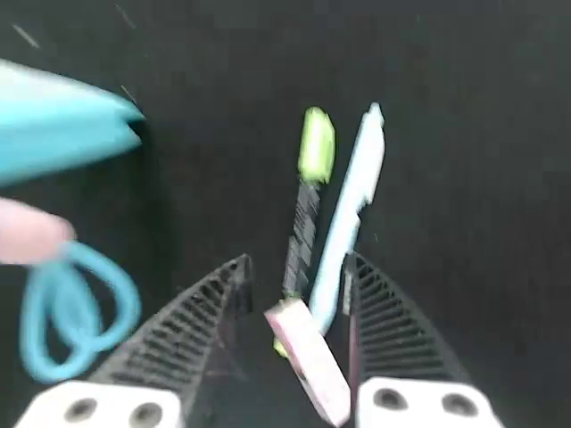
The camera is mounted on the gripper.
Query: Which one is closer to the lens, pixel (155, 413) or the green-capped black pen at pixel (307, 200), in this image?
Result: Pixel (155, 413)
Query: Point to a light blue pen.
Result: (353, 209)
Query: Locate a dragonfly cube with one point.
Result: I don't see a dragonfly cube.
